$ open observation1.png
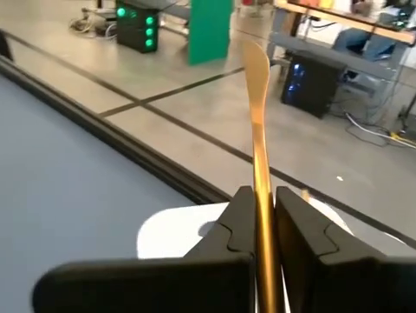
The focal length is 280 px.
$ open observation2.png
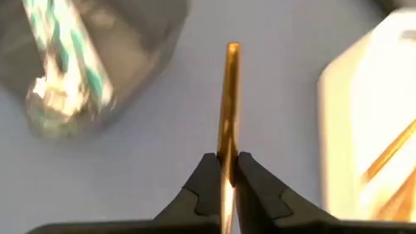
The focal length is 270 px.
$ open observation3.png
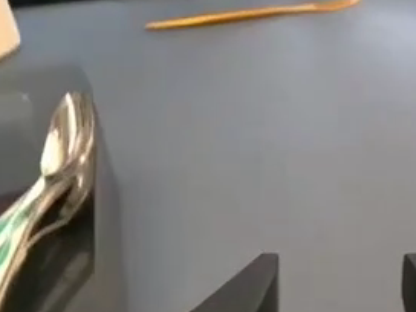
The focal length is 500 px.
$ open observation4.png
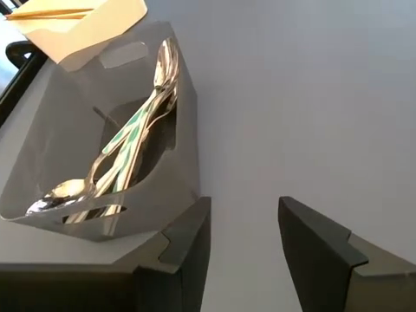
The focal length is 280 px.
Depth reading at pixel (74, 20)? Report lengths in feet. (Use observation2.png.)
0.7 feet
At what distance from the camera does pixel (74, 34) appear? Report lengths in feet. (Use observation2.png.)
0.7 feet
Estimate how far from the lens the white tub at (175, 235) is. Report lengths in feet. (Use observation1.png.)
0.6 feet
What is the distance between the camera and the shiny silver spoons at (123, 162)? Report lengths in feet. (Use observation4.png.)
0.9 feet
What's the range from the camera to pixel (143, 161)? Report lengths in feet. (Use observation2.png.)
0.8 feet
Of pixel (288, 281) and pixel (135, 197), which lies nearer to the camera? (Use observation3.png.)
pixel (288, 281)
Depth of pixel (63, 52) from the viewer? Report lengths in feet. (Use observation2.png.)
0.7 feet
